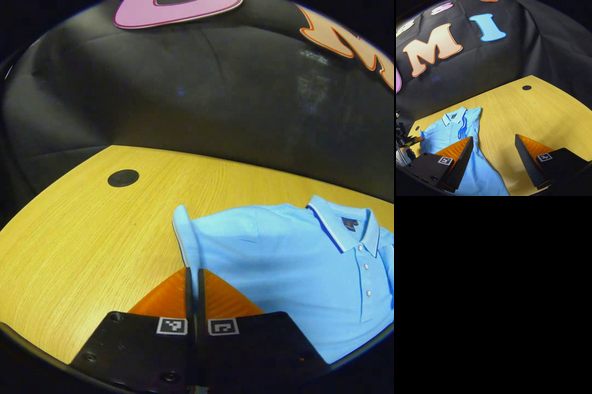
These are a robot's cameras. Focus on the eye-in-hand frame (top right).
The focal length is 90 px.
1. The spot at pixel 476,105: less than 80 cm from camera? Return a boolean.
true
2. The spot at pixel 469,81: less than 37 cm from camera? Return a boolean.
false
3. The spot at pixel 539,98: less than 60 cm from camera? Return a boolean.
true
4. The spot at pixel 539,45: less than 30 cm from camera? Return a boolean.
false
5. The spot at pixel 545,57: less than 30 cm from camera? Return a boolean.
false
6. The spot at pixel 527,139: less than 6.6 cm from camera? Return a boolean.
false
